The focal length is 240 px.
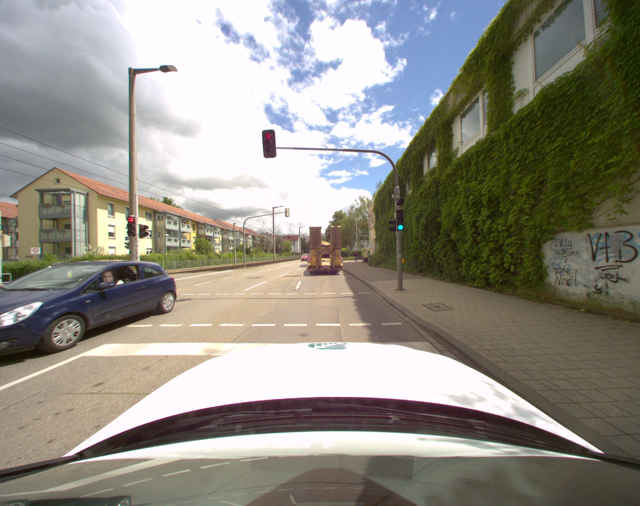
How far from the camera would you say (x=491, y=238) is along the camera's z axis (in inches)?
302

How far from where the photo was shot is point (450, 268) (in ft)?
34.4

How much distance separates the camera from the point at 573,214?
5489 millimetres

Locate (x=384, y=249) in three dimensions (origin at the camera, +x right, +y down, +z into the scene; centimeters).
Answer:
(576, -21, 2318)

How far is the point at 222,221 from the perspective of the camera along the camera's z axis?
68792 millimetres

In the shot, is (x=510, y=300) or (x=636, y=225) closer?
(x=636, y=225)

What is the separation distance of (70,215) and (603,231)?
38.6m

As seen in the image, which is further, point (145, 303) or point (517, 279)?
point (517, 279)

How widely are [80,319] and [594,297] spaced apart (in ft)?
32.5

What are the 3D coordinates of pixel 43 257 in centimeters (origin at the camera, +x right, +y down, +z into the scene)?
(-2942, 61, 2511)

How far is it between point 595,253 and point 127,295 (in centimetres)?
997

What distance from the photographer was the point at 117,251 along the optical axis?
29900 millimetres

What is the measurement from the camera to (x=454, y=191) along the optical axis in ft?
34.2

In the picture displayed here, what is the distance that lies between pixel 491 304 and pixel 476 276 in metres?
2.70

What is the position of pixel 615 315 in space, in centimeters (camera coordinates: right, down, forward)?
(544, 117, 447)

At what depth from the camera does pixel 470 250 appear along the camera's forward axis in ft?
28.6

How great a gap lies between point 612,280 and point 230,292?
10999 mm

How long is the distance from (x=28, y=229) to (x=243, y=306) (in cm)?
3700

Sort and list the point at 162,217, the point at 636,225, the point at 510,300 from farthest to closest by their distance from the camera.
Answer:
the point at 162,217
the point at 510,300
the point at 636,225

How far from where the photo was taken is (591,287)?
516 centimetres

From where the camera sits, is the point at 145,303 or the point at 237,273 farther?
the point at 237,273

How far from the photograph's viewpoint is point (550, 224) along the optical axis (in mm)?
5864

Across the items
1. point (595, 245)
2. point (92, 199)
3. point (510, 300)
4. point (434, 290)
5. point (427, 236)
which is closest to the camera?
point (595, 245)
